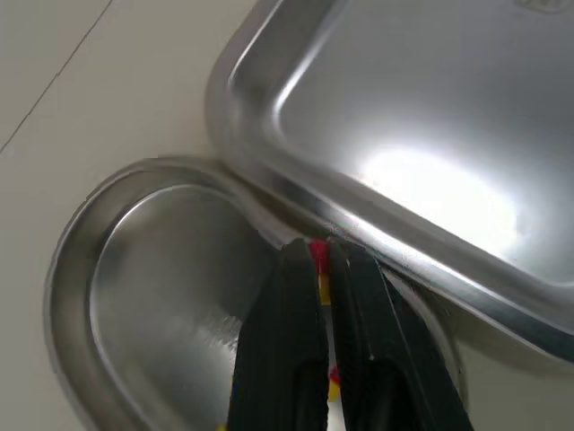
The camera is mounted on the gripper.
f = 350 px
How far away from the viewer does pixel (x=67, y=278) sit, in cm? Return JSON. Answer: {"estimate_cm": 16.3}
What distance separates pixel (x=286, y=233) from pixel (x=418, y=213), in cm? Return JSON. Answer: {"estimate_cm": 5.6}
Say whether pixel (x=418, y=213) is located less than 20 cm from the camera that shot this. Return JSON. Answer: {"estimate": true}
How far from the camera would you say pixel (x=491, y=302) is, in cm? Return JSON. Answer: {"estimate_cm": 11.5}
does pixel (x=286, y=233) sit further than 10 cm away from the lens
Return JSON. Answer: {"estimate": true}
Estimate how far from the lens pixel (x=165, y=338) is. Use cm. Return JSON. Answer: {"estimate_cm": 16.1}
